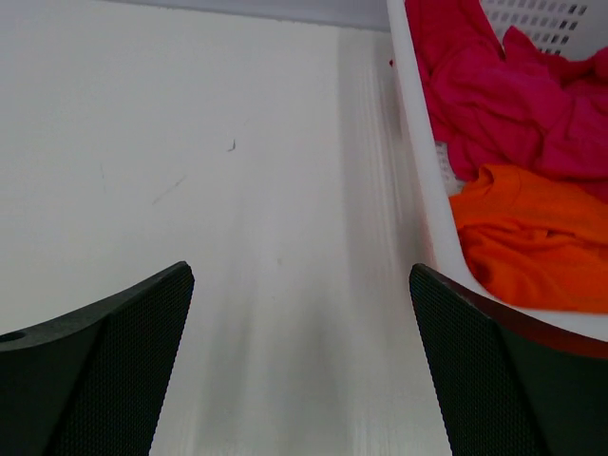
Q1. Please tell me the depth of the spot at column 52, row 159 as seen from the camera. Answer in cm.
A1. 30.9 cm.

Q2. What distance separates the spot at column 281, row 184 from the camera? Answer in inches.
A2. It's 12.3 in away.

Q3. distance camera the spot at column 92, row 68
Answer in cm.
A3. The camera is 36.8 cm from the spot at column 92, row 68.

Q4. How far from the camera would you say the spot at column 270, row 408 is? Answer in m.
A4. 0.229 m or so.

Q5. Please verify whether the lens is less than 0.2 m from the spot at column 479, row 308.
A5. Yes.

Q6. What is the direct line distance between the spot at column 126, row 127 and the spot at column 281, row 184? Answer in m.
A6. Around 0.152 m, point to point.

